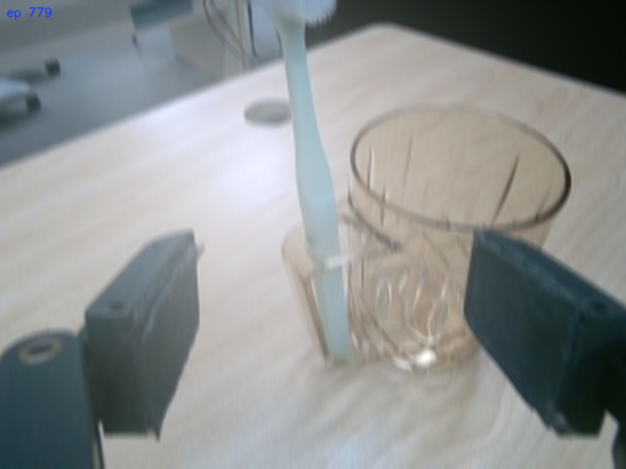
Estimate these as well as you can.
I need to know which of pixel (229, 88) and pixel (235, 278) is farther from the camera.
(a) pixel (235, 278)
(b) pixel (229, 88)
(b)
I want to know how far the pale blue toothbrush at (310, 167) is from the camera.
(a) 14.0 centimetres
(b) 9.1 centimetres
(a)
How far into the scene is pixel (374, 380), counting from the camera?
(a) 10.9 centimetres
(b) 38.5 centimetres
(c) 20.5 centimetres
(c)
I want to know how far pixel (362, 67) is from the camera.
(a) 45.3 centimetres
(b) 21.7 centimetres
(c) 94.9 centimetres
(a)
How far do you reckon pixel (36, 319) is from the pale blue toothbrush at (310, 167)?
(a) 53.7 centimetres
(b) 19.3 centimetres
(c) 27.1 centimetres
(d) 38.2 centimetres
(b)
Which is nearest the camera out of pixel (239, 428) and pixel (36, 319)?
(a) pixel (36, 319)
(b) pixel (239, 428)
(b)
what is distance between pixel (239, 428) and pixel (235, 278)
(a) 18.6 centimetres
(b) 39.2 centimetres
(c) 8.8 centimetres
(c)
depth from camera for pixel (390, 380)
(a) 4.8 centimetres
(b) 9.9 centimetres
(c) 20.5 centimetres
(c)
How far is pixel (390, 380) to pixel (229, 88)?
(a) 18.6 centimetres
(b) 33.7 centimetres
(b)
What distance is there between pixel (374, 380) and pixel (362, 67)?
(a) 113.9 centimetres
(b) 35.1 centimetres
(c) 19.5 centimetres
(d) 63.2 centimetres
(b)
